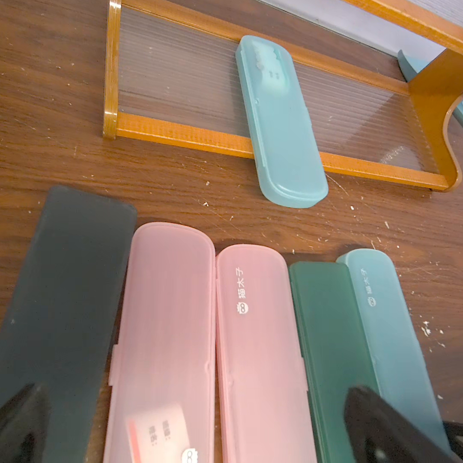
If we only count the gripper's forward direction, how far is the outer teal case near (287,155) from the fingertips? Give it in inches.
9.5 in.
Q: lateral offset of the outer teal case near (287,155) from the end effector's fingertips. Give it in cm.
Right: 8.7 cm.
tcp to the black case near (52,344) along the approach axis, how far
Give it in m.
0.070 m.
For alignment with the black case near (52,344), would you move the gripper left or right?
Left.
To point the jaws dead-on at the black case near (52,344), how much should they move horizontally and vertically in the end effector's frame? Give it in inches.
Left: 3.9 in, down: 2.3 in.
